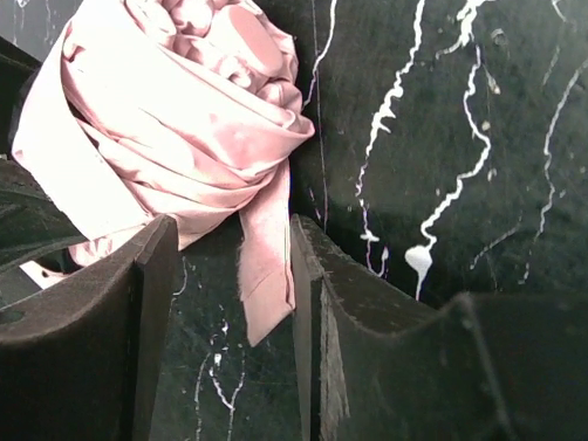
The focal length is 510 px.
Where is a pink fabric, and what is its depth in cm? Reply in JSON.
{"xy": [170, 66], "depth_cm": 12.4}
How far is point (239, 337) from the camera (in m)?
0.177
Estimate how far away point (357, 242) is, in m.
0.140
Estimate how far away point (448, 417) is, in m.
0.041
